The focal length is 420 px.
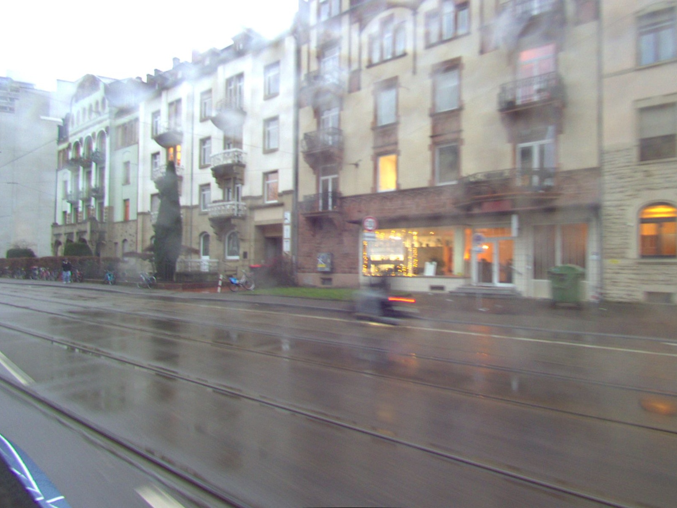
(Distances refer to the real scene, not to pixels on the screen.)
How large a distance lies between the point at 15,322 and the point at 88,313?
2495 millimetres

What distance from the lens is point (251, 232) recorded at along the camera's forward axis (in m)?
28.5

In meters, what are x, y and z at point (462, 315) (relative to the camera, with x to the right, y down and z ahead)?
(3.98, 1.91, 13.33)

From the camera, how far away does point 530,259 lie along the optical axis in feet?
57.9

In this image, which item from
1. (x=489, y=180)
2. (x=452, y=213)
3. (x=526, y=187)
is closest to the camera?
(x=526, y=187)

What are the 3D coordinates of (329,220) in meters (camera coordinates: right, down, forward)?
(-0.51, -1.89, 24.49)

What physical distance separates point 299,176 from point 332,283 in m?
6.88

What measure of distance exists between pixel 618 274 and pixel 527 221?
388cm

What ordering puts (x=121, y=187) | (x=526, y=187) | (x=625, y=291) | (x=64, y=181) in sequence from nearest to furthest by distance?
(x=625, y=291) → (x=526, y=187) → (x=121, y=187) → (x=64, y=181)

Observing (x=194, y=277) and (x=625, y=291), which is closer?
(x=625, y=291)

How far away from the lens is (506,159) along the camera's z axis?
1817cm

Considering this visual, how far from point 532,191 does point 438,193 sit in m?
4.18

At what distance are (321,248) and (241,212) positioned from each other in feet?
34.6

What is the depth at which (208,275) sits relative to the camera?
98.3ft

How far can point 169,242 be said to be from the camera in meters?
25.4

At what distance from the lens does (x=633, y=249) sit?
15129mm

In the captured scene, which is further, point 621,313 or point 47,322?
point 621,313

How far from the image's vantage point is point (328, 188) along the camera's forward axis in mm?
28195

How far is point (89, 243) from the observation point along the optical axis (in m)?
40.4

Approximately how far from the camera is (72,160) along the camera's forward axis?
157ft

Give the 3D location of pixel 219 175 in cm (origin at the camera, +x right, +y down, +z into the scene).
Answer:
(-844, -543, 3037)

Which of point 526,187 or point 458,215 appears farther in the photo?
point 458,215

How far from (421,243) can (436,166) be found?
17.1 feet
